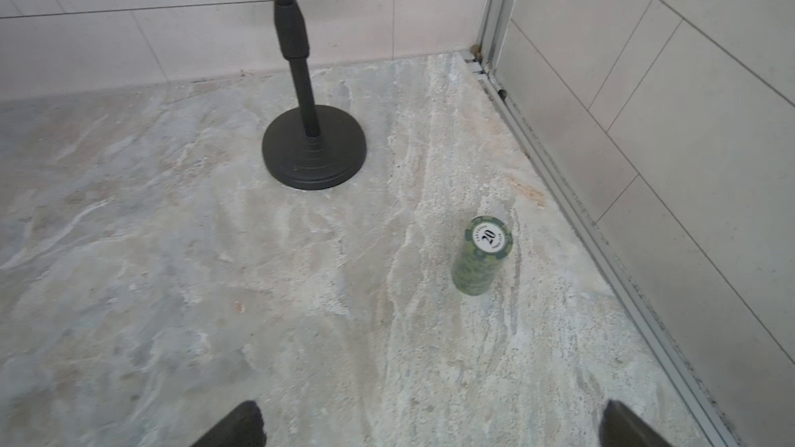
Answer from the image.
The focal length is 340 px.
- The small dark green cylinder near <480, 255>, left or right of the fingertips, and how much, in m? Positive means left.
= -0.041
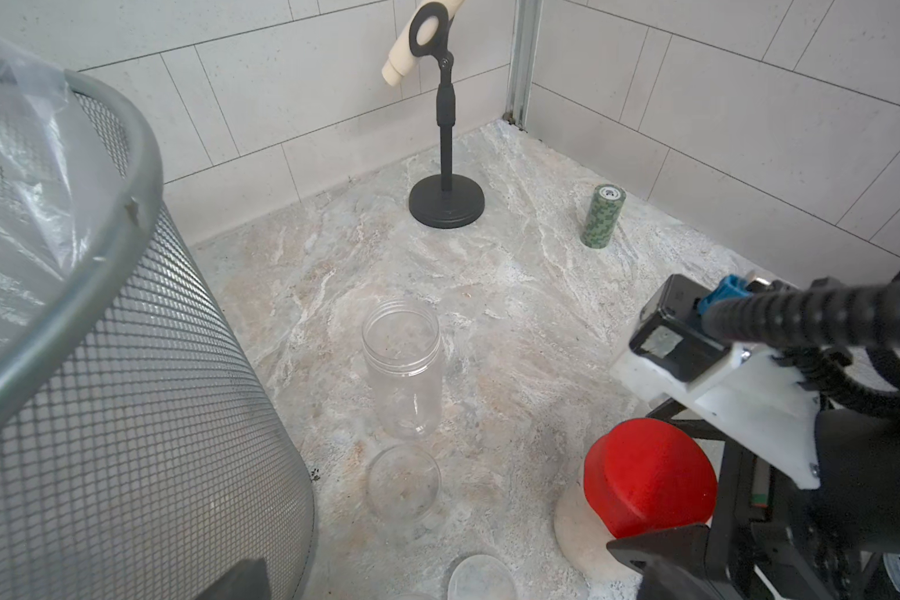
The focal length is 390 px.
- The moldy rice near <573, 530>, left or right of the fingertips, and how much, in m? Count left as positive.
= -0.091
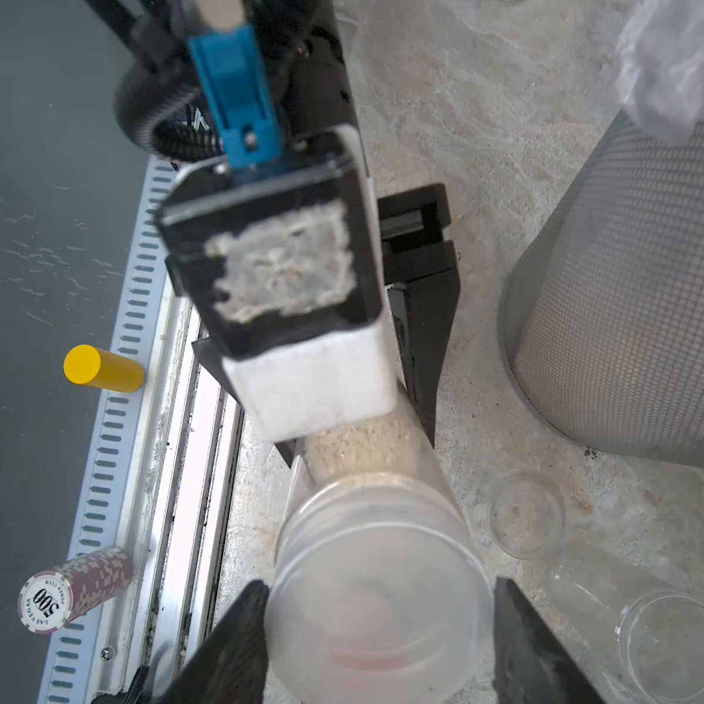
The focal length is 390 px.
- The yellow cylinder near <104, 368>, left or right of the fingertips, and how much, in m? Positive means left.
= 0.222
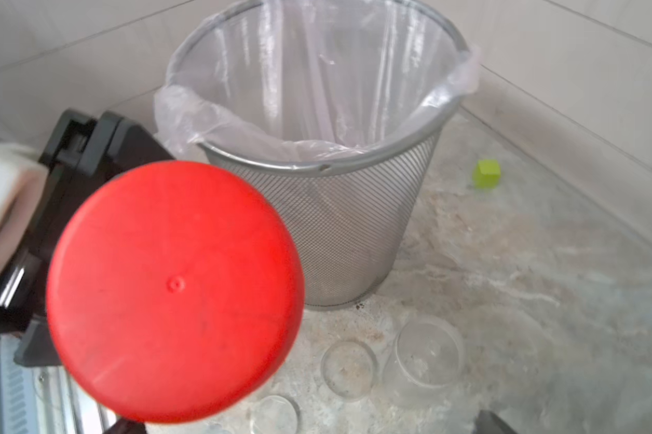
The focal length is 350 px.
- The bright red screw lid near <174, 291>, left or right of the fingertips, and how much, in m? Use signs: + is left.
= 0.032
